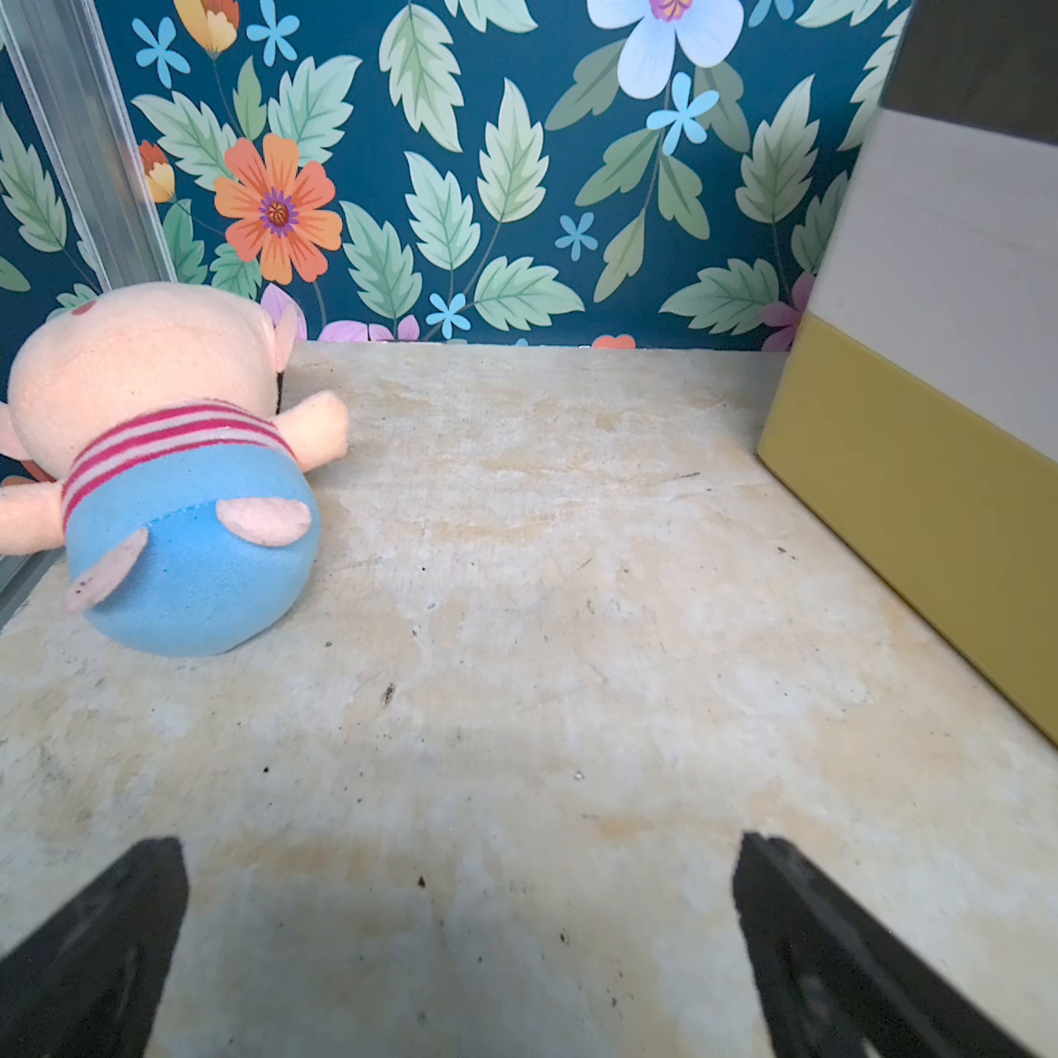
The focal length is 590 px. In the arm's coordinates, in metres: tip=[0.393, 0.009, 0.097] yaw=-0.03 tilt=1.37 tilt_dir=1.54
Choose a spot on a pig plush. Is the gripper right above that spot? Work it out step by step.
Pig plush: at (177, 504)
Going straight down, the gripper lands at: (475, 1028)
Gap right in the picture ≈ -0.095 m
Gap up in the picture ≈ 0.114 m
Picture right, in the arm's axes = (cos(yaw), sin(yaw)) = (cos(-0.03), sin(-0.03)) = (1.000, -0.030)
Picture up, in the arm's axes = (-sin(yaw), cos(yaw)) = (0.030, 1.000)
Move = gap right * picture right + gap up * picture up = -0.095 * (1.000, -0.030) + 0.114 * (0.030, 1.000) = (-0.092, 0.117) m
Goal = tip + move = (0.393, 0.009) + (-0.092, 0.117) = (0.301, 0.126) m
Distance to move = sqrt((-0.092)^2 + 0.117^2) = 0.149 m
Lined up (within 0.02 m)? 0.149 >= 0.02, so no
